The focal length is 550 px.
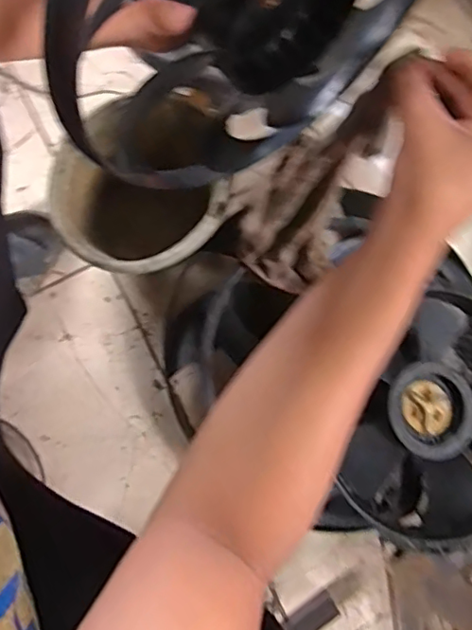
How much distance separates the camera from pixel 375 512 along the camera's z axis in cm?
74.1

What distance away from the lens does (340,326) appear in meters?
0.374

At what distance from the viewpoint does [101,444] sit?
0.796 m

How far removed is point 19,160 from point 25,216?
108 mm

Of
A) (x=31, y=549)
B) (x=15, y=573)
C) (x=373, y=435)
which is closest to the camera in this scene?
(x=15, y=573)

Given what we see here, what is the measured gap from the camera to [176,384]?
817mm

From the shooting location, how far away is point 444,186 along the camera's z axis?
1.148 feet

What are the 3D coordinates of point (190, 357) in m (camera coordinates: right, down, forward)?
(-0.064, 0.055, 0.797)

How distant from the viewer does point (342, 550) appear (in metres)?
0.790

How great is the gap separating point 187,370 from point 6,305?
13.06 inches

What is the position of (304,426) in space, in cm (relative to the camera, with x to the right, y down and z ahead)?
(4.4, 7.0, 37.4)

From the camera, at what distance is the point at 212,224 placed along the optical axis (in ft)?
2.232

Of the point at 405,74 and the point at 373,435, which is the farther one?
the point at 373,435

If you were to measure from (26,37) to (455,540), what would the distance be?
0.700 m

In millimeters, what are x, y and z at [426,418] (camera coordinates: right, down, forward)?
(238, 124, 721)

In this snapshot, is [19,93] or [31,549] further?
[19,93]

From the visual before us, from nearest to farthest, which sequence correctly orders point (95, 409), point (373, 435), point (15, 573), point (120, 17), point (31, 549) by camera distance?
point (15, 573)
point (120, 17)
point (31, 549)
point (373, 435)
point (95, 409)

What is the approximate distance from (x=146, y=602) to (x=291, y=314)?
0.201 meters

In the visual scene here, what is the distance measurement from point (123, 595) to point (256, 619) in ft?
0.266

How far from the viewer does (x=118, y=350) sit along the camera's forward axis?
2.695ft

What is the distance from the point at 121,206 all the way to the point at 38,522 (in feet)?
1.789

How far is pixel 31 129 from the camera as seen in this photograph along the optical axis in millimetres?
872

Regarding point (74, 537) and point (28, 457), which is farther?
point (28, 457)
